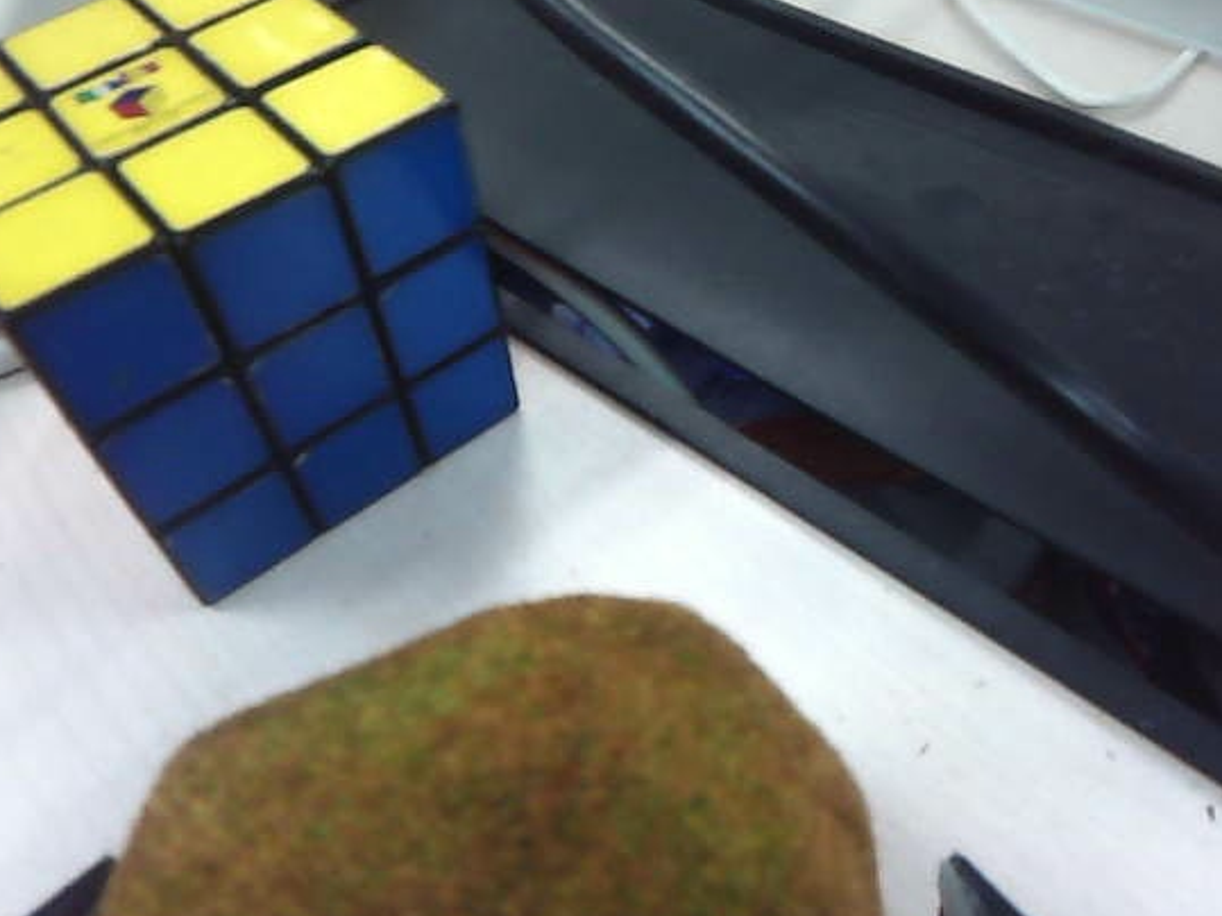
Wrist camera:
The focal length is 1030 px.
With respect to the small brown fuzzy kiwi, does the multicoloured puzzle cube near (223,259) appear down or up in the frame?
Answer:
up
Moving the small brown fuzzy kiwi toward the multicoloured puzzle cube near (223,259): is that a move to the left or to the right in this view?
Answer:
left
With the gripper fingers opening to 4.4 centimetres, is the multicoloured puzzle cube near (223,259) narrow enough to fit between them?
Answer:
no
